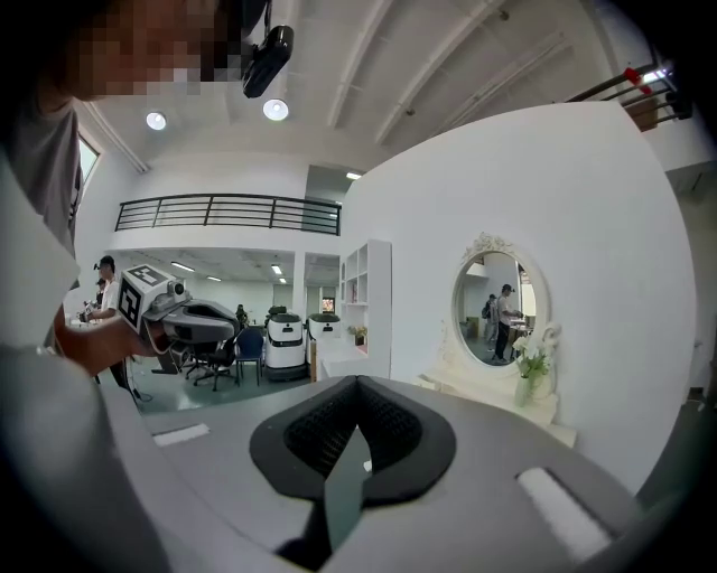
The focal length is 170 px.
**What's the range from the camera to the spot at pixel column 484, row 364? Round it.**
around 0.7 metres

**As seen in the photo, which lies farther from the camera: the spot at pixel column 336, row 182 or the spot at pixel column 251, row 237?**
the spot at pixel column 336, row 182

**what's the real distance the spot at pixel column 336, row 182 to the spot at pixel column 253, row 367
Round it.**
around 4.9 metres

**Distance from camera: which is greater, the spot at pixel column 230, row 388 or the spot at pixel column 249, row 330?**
the spot at pixel column 249, row 330

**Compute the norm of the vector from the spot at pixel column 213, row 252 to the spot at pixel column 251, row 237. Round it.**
around 1.1 metres

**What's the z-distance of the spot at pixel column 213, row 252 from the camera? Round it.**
around 3.2 metres

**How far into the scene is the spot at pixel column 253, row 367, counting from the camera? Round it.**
around 3.0 metres

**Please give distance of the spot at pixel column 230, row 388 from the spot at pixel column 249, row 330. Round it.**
around 1.0 metres

